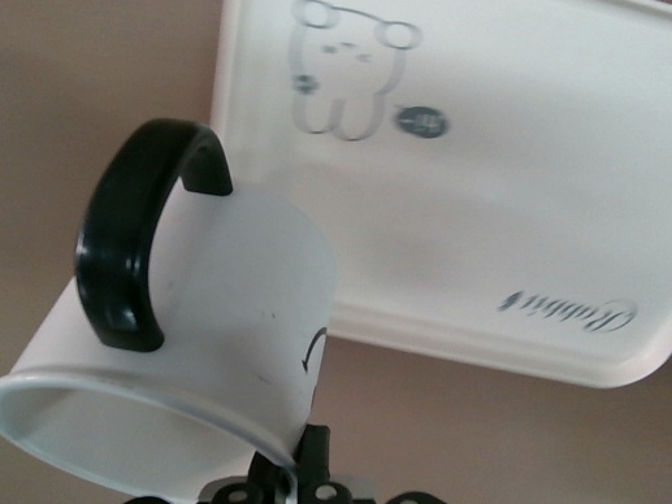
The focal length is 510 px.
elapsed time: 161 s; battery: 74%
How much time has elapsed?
The elapsed time is 161 s.
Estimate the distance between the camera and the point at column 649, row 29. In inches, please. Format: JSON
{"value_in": 9.6}
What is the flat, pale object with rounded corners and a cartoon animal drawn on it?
It is a white tray.
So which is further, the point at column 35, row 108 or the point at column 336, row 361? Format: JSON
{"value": "point at column 336, row 361"}
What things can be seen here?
A white mug with a black handle, a white tray, a brownish surface and black gripper parts.
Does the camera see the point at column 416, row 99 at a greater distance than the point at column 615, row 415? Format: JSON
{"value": false}
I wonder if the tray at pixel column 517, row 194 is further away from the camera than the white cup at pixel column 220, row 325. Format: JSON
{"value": true}
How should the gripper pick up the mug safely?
Grip it firmly by the handle or the rim and keep it level once lifted so that nothing inside can spill.
